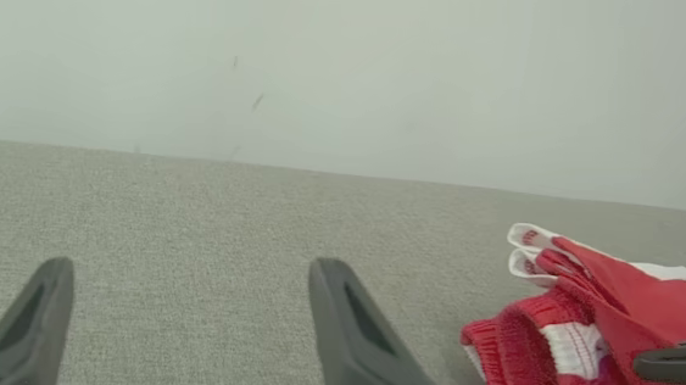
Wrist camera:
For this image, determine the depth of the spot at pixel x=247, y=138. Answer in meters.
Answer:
0.621 meters
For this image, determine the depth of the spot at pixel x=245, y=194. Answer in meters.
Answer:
0.386 meters
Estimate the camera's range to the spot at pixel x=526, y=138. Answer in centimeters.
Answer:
74.6 centimeters
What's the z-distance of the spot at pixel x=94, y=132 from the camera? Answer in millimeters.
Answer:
556 millimeters
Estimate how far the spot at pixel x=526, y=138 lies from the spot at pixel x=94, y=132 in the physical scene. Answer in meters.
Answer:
0.485 meters
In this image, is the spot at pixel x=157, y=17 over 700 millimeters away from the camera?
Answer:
no
